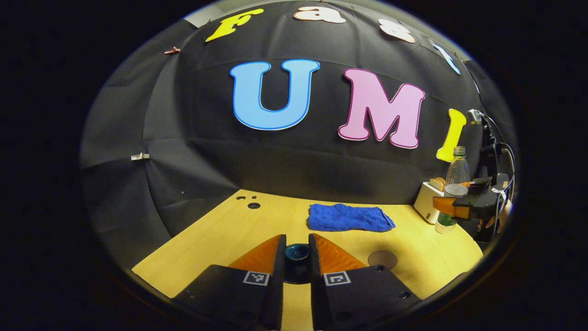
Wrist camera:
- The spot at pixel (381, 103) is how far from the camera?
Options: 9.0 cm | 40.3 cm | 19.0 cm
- 40.3 cm
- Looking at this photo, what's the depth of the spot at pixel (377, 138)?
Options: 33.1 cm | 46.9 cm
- 46.9 cm
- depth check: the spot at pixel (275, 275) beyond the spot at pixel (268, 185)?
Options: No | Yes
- No
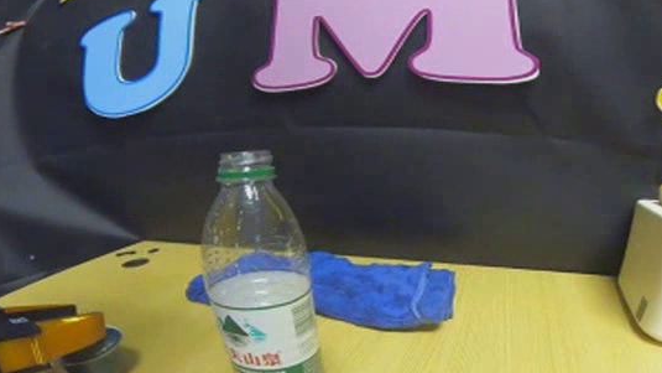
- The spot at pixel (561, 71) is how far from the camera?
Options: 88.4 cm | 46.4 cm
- 46.4 cm
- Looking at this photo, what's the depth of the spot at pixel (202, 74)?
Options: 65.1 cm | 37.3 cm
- 65.1 cm
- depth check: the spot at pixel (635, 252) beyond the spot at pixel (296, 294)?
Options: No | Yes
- Yes
